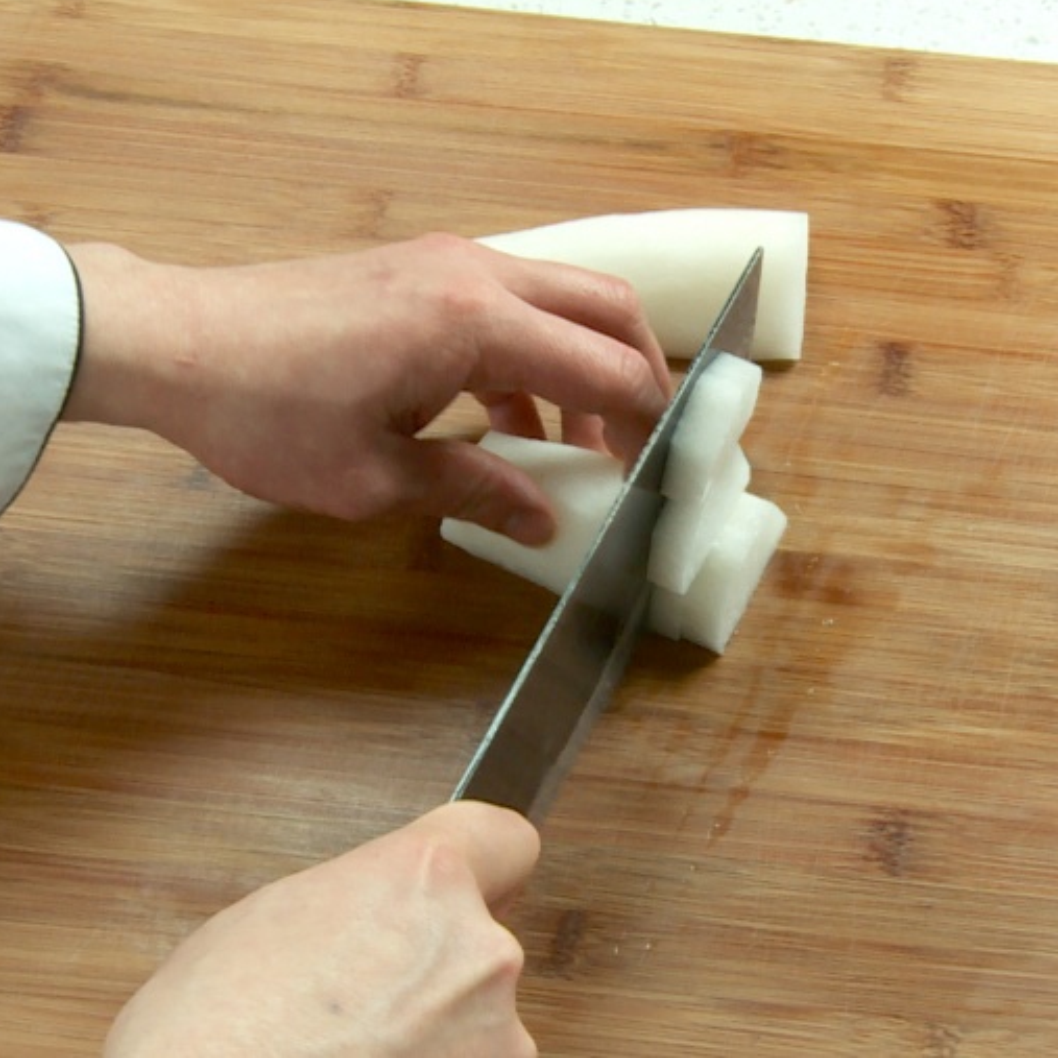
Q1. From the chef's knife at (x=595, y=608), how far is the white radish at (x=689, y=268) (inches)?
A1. 5.6 in

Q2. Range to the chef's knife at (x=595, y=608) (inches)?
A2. 30.4 in

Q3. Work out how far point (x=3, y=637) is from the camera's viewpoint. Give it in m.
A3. 0.824 m

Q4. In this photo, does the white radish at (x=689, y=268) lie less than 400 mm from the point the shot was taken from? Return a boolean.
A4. false

